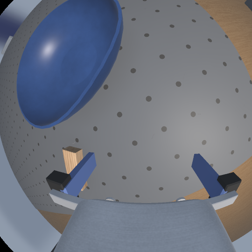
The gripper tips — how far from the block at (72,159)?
About 0.116 m.
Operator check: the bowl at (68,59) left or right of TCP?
Looks like left.
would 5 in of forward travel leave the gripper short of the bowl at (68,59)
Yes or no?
no
